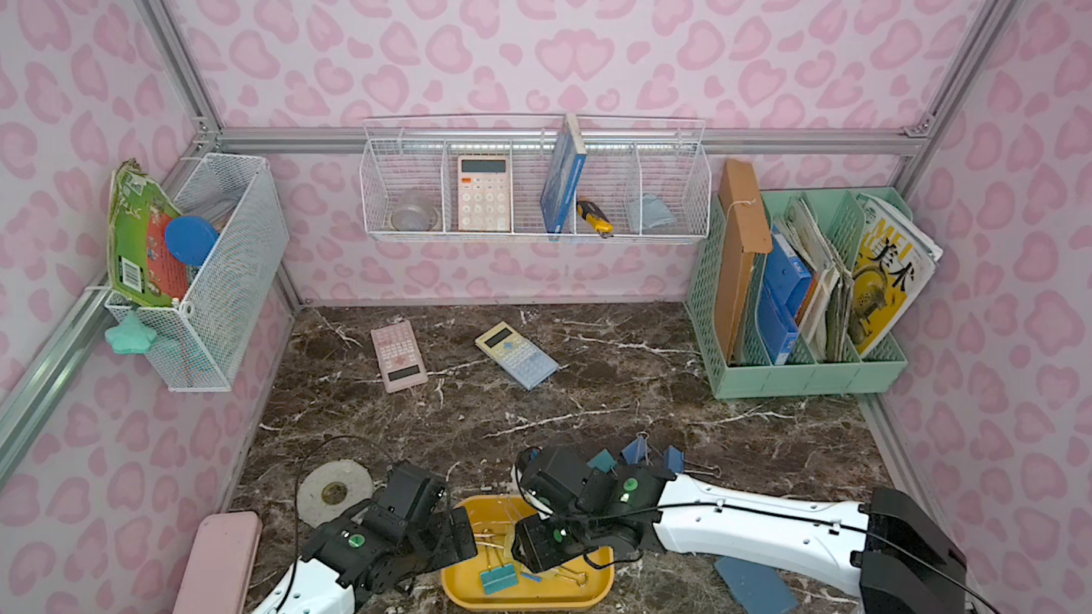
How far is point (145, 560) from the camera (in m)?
0.821
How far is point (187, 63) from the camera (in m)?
0.861
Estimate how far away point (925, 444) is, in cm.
102.0
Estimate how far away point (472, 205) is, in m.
0.963
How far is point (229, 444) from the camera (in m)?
1.041
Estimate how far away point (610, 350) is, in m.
1.149
